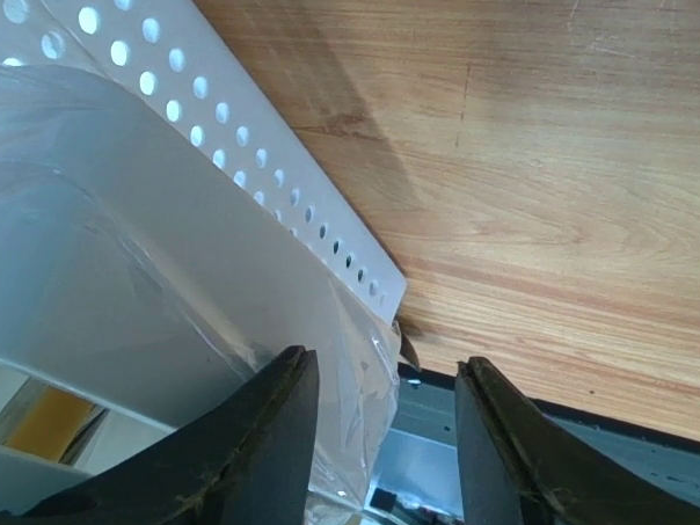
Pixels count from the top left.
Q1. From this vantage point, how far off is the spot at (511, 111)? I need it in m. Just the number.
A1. 0.161

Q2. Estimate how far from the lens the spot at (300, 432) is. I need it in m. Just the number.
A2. 0.127

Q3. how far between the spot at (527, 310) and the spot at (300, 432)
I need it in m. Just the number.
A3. 0.150

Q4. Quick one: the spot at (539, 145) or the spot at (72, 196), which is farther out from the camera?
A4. spot at (539, 145)

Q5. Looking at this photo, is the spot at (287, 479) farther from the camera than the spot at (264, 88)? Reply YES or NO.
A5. NO

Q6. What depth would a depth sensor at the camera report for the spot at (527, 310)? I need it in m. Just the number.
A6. 0.259

